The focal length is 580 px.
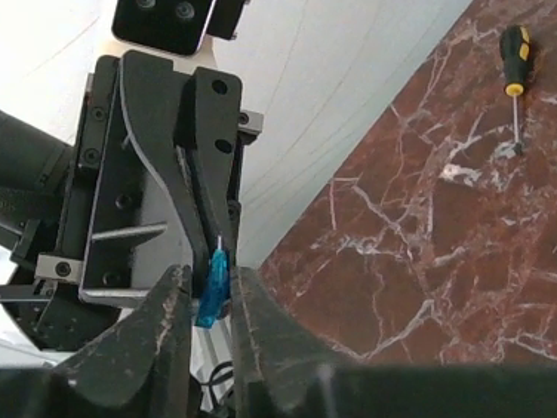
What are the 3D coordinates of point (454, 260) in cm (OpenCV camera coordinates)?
(14.4, 4.2, 49.9)

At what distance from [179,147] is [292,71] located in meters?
0.537

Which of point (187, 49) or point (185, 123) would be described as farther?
point (187, 49)

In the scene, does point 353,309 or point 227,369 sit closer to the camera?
point 353,309

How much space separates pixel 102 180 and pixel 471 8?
2.030 feet

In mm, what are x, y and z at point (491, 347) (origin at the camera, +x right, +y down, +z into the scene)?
(147, 97, 422)

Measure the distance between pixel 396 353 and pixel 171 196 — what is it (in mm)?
361

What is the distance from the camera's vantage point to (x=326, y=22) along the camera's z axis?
70.7 cm

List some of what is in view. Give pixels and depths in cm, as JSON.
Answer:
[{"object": "small blue fuse", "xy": [214, 285], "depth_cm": 14.8}]

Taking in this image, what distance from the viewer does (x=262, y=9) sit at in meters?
0.683

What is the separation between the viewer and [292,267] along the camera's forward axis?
70.0 cm

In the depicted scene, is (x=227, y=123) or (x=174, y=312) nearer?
(x=174, y=312)

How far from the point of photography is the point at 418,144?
63.7 cm

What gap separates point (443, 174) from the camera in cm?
57.4

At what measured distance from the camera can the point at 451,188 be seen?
55.5 centimetres

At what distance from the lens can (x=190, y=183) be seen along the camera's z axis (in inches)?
7.41

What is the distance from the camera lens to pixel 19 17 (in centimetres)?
62.0

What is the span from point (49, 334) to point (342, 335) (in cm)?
30.5
